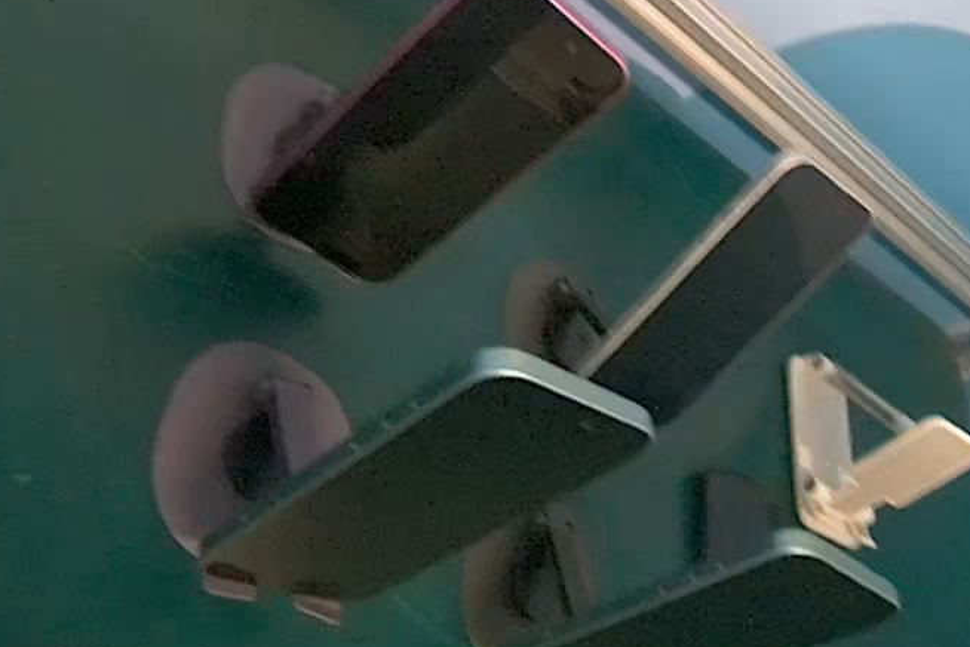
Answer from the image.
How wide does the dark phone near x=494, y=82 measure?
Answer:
About 6.6 cm across.
